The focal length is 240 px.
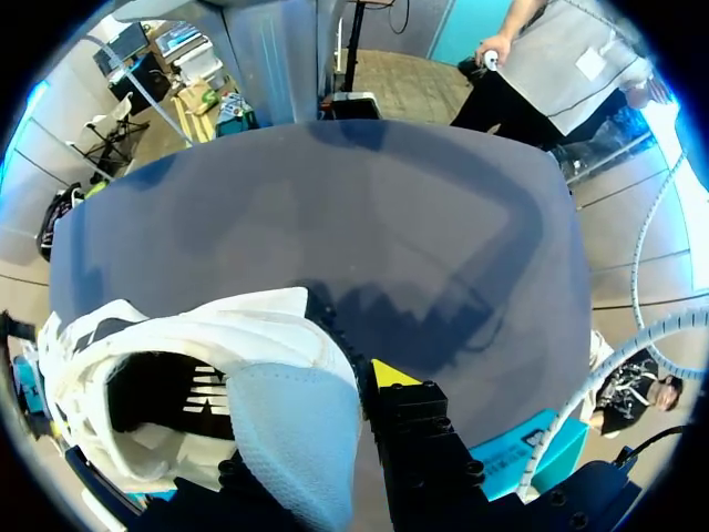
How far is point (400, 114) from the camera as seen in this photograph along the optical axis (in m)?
1.296

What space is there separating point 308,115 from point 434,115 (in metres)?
1.130

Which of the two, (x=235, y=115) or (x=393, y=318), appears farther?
(x=235, y=115)

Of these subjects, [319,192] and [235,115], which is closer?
[319,192]

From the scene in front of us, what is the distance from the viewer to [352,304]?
328 mm

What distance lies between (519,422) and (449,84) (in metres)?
2.281

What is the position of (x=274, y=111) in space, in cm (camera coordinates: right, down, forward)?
(-24.8, -50.6, 58.5)

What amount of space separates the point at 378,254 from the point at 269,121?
642mm

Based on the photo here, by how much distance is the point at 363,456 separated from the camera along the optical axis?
0.291 m

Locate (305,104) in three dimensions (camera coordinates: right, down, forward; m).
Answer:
(-0.156, -0.549, 0.618)

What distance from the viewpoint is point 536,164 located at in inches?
16.40

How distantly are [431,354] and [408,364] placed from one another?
0.039m

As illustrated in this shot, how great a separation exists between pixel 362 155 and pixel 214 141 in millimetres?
293

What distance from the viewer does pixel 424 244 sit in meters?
0.351

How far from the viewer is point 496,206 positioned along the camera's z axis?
37.7 cm

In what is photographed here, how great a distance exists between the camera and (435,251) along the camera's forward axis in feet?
1.150

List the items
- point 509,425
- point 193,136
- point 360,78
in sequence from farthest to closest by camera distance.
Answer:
1. point 360,78
2. point 193,136
3. point 509,425

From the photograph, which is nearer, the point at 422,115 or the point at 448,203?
the point at 448,203

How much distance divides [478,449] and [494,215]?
0.444 m

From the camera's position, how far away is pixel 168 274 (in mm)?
306

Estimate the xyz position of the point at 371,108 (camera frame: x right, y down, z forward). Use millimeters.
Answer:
(86, -739, 871)

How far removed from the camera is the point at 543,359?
0.342m

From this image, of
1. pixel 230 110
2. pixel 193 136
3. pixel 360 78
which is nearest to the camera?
pixel 230 110
